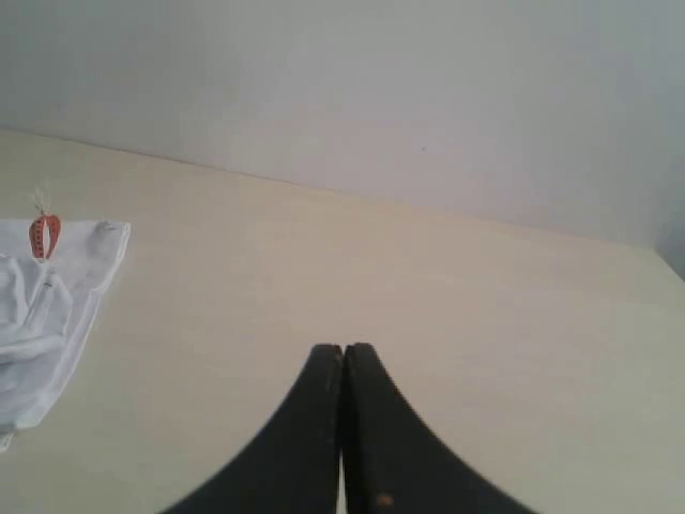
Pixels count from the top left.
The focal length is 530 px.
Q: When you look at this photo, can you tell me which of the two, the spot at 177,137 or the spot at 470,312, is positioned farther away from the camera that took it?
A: I'd go with the spot at 177,137.
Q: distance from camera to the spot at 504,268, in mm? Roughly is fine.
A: Around 581 millimeters.
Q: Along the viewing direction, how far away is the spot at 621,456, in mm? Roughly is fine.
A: About 372 millimeters from the camera.
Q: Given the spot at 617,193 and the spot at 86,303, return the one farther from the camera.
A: The spot at 617,193 sits farther back.
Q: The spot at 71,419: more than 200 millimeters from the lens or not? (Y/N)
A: Y
